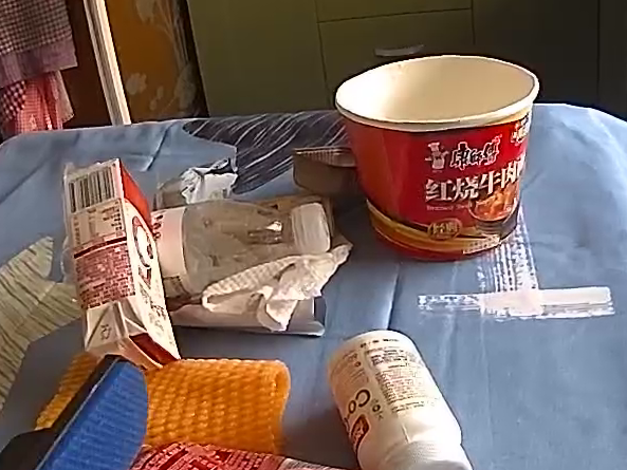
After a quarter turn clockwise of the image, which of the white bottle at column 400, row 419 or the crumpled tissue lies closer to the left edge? The white bottle.
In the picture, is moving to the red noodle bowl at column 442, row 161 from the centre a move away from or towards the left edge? Away from.
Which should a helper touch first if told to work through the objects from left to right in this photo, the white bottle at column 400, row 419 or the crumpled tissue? The crumpled tissue.
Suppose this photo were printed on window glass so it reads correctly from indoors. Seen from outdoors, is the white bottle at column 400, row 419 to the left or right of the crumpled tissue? Left.
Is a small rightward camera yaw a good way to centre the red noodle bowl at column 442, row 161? Yes.
